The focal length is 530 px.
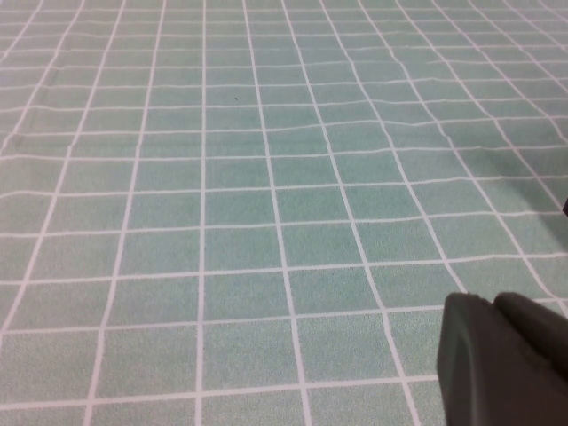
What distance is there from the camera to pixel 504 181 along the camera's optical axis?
0.37m

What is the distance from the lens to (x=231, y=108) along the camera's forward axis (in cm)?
44.3

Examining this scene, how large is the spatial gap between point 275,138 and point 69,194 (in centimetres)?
15.2

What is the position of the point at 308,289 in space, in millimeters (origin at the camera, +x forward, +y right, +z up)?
(288, 15, -37)

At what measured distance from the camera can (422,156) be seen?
389 mm

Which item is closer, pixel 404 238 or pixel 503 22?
pixel 404 238

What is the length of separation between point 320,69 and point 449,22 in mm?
193

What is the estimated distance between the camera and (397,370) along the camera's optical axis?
0.25 meters

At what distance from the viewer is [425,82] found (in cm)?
48.3

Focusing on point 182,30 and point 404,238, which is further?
point 182,30

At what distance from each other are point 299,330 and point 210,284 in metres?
0.06

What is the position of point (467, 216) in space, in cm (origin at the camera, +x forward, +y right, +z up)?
(33.6, 11.6, 0.2)

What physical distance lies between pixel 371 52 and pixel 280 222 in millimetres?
277

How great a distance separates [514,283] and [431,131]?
162mm

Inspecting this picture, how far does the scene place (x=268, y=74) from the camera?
494 mm

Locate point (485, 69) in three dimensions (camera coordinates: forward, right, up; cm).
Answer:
(50.4, 19.1, 14.1)

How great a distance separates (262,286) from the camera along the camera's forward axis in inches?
11.39

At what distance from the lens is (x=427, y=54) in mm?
530

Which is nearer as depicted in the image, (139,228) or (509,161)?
(139,228)

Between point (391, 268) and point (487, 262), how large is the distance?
0.181 feet

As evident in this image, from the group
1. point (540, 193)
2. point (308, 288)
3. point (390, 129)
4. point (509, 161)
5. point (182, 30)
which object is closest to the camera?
point (308, 288)

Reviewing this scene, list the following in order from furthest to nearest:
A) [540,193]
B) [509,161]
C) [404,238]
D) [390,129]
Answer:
[390,129], [509,161], [540,193], [404,238]

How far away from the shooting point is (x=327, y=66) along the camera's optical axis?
508 millimetres
